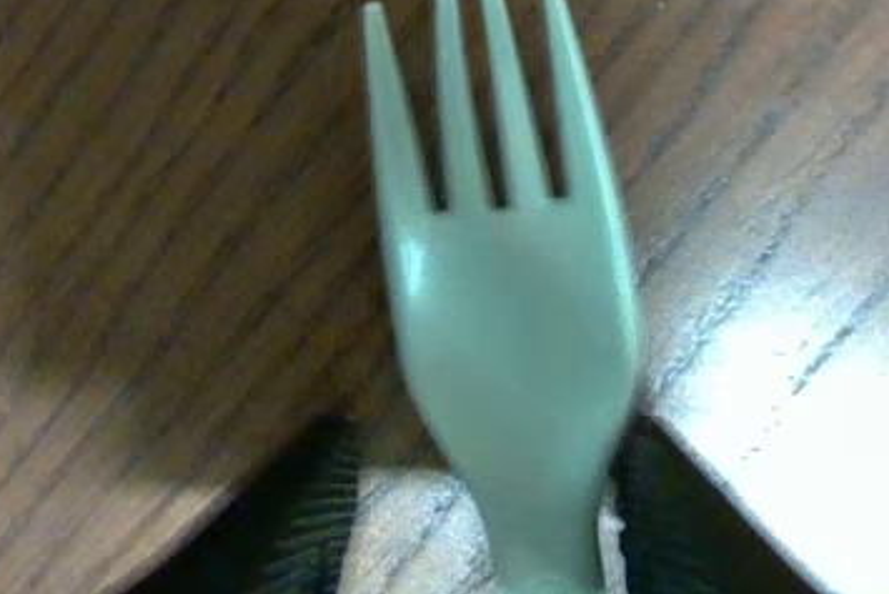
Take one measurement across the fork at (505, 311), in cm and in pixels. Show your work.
True span ≈ 2.5 cm
Opposite edges: (397, 323), (633, 297)
Span in the image = √((633 − 397)² + (323 − 297)²) = 237 px
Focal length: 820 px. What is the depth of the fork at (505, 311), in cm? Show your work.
Distance = focal length × true span ÷ span in the image = 820 × 2.5 ÷ 237 = 8.6 cm
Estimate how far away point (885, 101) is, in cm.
8.6
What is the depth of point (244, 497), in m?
0.076
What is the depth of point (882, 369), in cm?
9.3
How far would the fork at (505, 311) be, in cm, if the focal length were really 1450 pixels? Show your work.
Distance = focal length × true span ÷ span in the image = 1450 × 2.5 ÷ 237 = 15.3 cm
